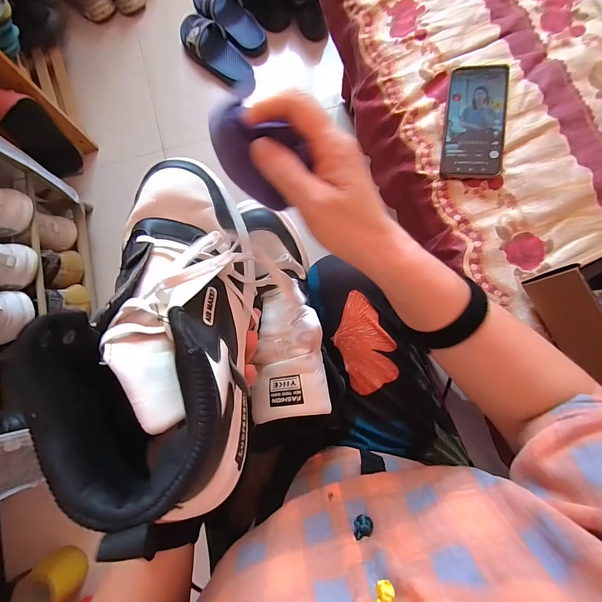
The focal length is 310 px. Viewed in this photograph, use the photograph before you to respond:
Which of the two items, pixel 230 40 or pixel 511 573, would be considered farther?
pixel 230 40

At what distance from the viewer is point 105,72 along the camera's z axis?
3.316 ft

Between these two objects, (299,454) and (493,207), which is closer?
(299,454)

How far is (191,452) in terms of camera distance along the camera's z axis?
161 mm

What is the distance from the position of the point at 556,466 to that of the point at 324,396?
0.621 feet

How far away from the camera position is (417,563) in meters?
0.202

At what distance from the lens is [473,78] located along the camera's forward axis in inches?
17.34

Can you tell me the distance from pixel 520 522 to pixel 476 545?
3.2cm

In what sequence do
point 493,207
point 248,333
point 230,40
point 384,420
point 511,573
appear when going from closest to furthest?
point 511,573 < point 248,333 < point 384,420 < point 493,207 < point 230,40

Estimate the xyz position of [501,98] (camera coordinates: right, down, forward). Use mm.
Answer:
(277, -280, 423)

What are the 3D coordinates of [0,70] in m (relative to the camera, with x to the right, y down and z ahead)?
(-0.666, -0.511, 0.678)

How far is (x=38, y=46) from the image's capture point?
965 millimetres

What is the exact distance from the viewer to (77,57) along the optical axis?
1005mm

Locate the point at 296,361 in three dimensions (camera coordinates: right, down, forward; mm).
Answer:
(-5, 64, 321)

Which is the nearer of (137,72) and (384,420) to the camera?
(384,420)

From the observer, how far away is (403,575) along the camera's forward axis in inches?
7.65

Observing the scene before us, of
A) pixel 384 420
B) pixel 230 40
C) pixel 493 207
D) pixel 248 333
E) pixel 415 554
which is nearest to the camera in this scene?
pixel 415 554

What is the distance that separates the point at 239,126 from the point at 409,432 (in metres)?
0.342

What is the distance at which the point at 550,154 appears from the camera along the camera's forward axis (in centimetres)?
41.5

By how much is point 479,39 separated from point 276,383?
1.909ft

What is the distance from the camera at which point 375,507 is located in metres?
0.265

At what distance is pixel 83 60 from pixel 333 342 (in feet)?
4.259

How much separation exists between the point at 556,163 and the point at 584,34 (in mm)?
225
